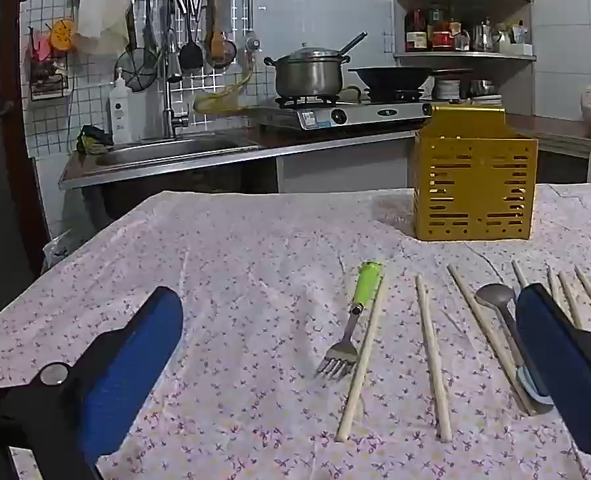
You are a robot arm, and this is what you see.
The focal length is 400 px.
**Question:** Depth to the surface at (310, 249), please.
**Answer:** It's roughly 48 cm from the lens.

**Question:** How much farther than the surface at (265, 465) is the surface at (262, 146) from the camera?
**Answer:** That's about 95 cm.

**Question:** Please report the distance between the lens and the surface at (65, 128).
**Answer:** Looks like 134 cm.

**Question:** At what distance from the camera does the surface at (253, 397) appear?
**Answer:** The depth is 26 cm.

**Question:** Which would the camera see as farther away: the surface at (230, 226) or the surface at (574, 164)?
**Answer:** The surface at (574, 164).

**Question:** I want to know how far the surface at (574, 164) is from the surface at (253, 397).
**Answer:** Around 143 cm, point to point.

